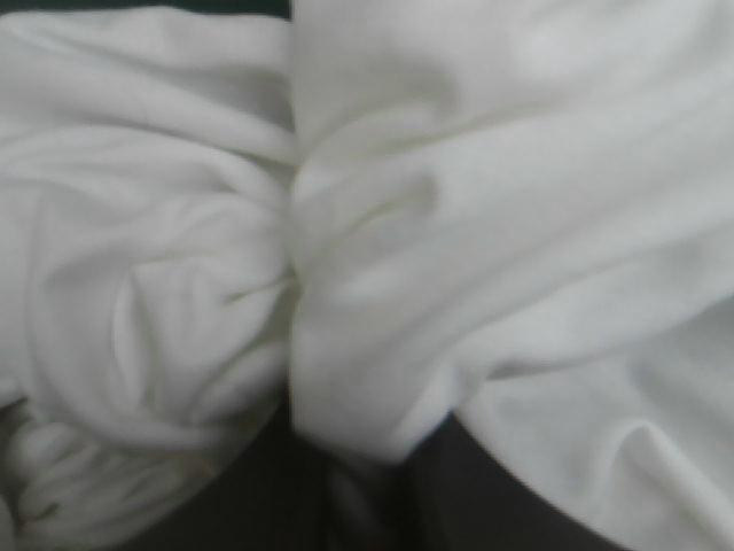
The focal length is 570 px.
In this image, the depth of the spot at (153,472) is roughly 11.1 cm.
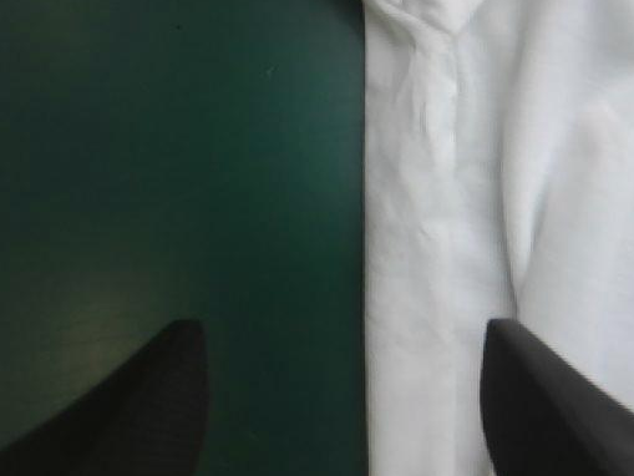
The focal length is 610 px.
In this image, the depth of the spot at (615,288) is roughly 19.9 cm.
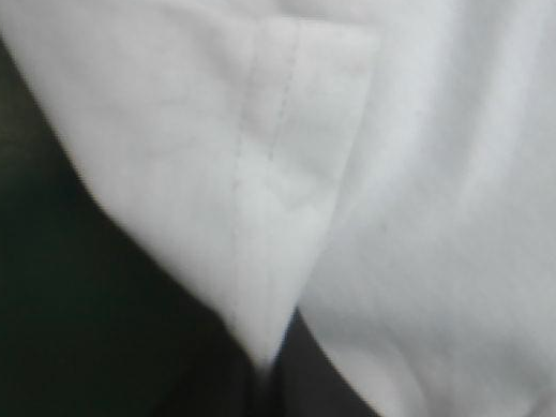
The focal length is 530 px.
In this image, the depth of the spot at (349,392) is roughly 8.1 cm.
